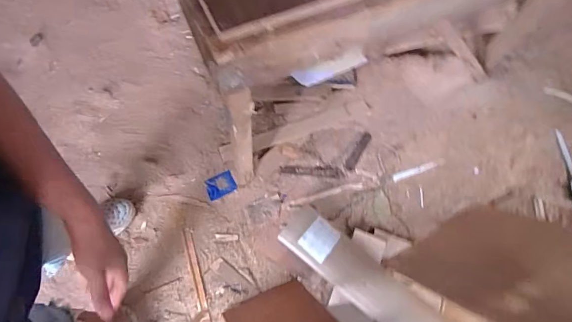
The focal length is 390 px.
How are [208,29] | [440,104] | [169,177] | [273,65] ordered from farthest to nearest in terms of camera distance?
[440,104] > [169,177] > [273,65] > [208,29]

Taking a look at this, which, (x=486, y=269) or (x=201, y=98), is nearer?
(x=486, y=269)

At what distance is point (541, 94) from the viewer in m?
1.82

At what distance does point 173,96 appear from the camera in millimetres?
1659

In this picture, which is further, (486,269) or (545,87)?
(545,87)

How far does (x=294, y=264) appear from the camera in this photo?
1.40 metres

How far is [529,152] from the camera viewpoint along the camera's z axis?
1.72 meters

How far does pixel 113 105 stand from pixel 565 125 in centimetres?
194.8

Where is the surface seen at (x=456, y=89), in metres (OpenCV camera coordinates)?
(0.681, -0.285, 1.648)

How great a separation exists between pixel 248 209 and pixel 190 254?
268 millimetres

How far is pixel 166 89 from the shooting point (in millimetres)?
1673

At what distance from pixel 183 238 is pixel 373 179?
753 mm

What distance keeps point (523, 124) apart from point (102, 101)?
1.82 m

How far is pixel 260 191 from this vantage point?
1.48 metres

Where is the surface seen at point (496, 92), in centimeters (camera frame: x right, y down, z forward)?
(81.3, -26.4, 160.3)

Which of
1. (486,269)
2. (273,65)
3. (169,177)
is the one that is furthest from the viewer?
(169,177)

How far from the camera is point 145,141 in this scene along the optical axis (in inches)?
62.59

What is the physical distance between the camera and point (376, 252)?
1412 mm

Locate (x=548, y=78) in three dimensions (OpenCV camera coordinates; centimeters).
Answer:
(116.2, -36.2, 185.0)

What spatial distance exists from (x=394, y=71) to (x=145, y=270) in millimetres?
1268

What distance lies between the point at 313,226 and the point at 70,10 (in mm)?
1561

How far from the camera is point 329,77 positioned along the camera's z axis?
1625 millimetres

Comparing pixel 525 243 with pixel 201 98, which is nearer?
pixel 525 243
